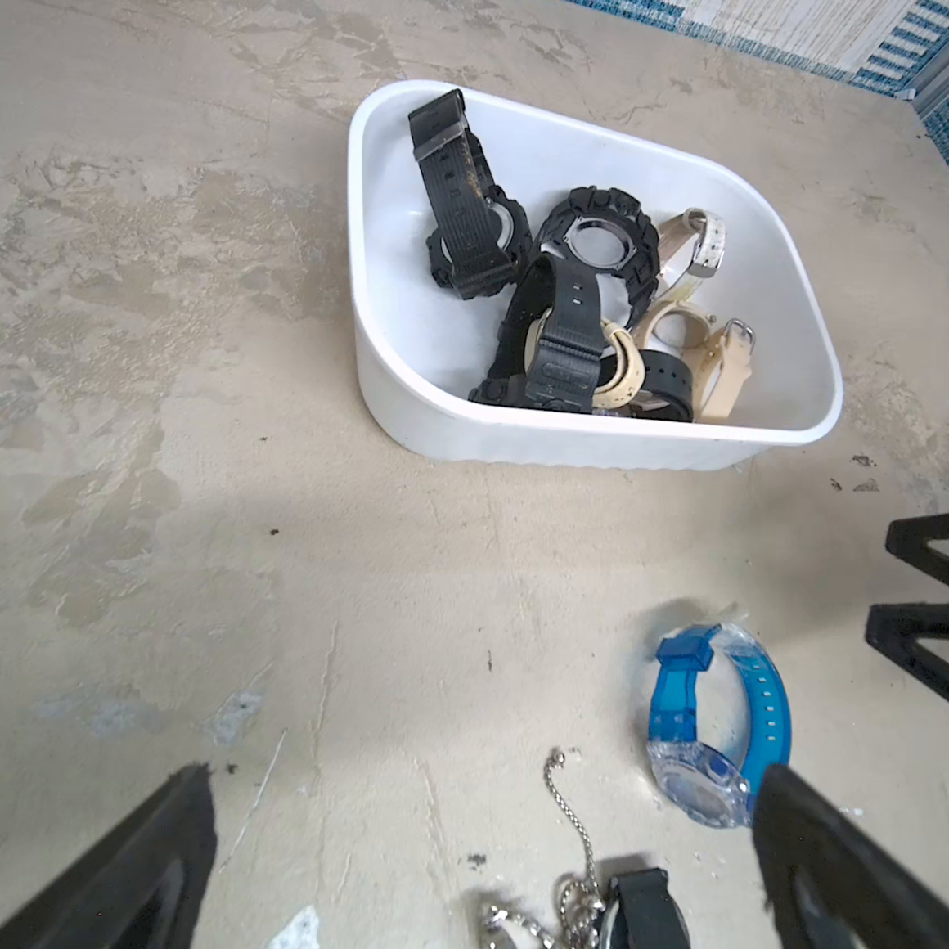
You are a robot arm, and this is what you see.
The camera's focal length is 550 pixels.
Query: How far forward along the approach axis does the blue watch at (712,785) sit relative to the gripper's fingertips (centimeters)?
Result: ~7.4 cm
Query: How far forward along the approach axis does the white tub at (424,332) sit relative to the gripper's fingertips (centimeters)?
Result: ~21.1 cm
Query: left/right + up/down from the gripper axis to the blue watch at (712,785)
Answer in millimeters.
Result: right: 86 mm, then down: 104 mm
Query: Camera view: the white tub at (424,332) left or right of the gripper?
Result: left
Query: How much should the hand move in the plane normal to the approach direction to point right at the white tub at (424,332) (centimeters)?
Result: left: 3.1 cm, then up: 2.4 cm
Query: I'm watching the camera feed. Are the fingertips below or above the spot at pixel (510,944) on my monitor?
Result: above
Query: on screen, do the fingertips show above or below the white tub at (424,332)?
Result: below
